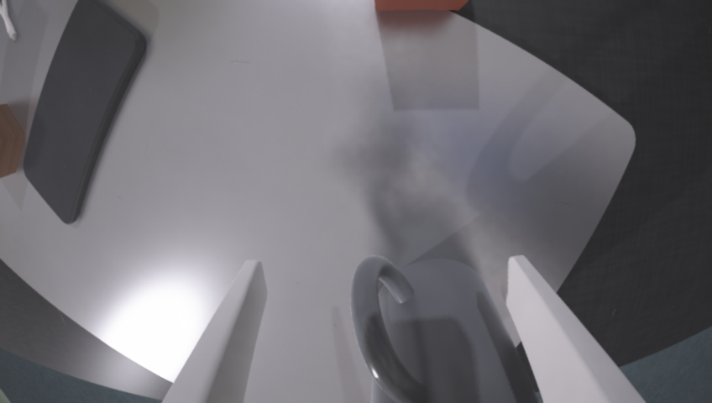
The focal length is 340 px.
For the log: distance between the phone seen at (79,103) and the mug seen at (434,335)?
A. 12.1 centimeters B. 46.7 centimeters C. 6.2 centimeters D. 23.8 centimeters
D
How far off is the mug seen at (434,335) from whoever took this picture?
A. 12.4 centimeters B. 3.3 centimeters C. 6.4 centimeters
A
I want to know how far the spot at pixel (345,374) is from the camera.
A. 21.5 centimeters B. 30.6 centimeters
A
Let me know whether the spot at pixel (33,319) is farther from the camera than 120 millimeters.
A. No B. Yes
B
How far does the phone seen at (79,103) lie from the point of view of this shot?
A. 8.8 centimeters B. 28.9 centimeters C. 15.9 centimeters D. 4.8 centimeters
C
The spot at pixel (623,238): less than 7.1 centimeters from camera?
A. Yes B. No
B
